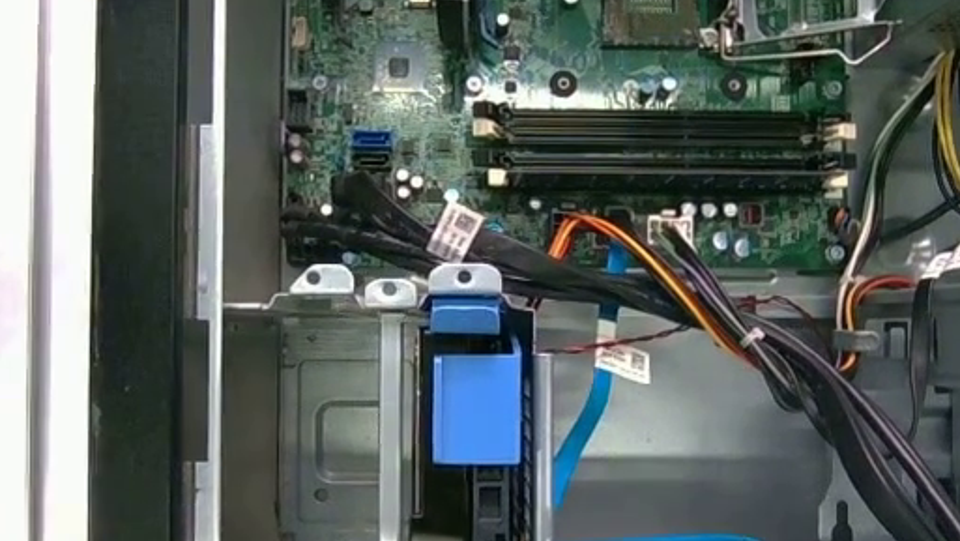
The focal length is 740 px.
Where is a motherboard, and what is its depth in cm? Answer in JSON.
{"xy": [504, 51], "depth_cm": 32.5}
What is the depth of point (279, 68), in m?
0.31
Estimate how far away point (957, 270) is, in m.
0.25
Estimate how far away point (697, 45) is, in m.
0.33
